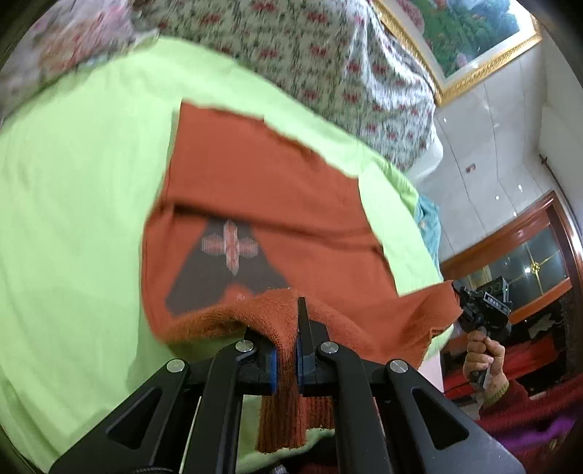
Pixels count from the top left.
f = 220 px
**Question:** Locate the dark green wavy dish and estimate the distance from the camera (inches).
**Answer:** I can't spot any dark green wavy dish.

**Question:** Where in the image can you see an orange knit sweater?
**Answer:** (262, 190)

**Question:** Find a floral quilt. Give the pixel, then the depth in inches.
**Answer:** (328, 55), 15.8 inches

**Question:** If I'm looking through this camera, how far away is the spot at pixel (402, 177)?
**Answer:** 33.7 inches.

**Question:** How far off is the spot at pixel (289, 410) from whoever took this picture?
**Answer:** 3.2 inches.

